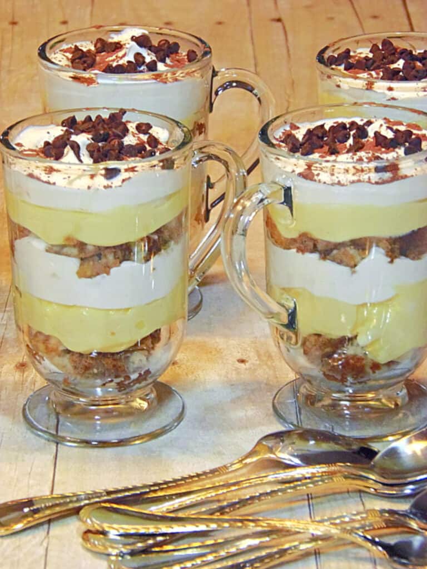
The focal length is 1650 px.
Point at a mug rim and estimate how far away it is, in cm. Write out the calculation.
Pixel: (127, 76)
Edge pixels: (37, 53), (211, 51)
Apparent size = √((211 - 37)² + (53 - 51)²) = 174 px
Real size ≈ 8.2 cm
Distance = focal length · real size / apparent size = 1650 · 8.2 / 174 = 77.8 cm
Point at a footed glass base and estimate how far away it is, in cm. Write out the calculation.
Pixel: (104, 418)
Edge pixels: (24, 419), (183, 415)
Apparent size = √((183 - 24)² + (419 - 415)²) = 159 px
Real size ≈ 6.7 cm
Distance = focal length · real size / apparent size = 1650 · 6.7 / 159 = 69.5 cm
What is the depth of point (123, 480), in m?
0.655
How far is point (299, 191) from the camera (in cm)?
65.1
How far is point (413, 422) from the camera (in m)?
0.700
